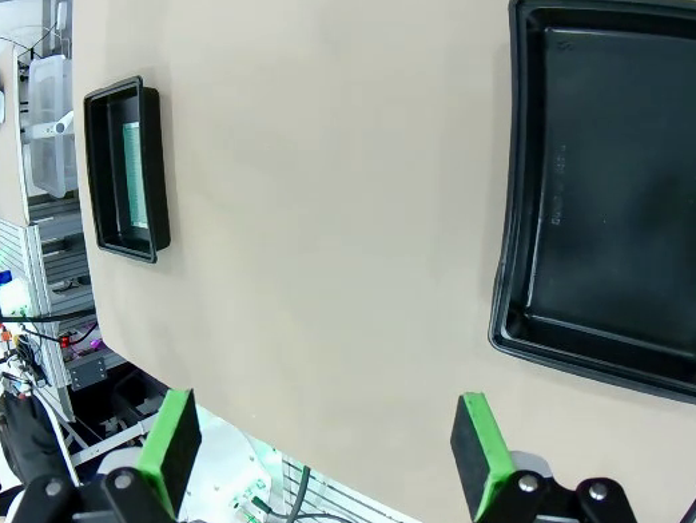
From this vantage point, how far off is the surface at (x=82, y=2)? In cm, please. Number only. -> 50.9
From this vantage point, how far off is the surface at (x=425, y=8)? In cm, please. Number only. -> 26.3
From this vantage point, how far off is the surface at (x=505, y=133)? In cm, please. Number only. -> 25.7
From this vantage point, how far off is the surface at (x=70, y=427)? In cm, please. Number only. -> 176.2
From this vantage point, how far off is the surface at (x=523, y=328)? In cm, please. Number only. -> 25.5
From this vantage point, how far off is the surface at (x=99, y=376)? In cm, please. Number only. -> 160.9
